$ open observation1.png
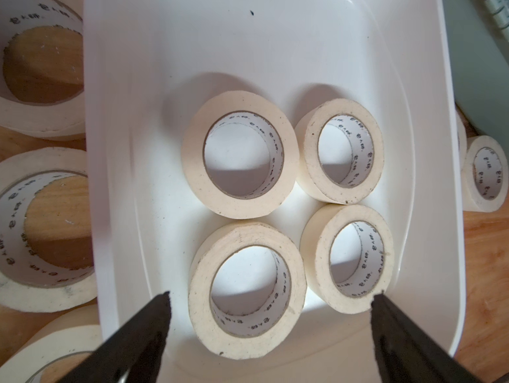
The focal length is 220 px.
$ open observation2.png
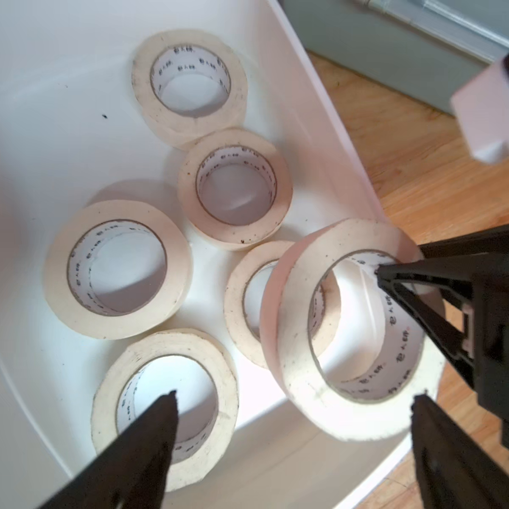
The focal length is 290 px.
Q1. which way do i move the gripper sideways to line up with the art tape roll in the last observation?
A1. left

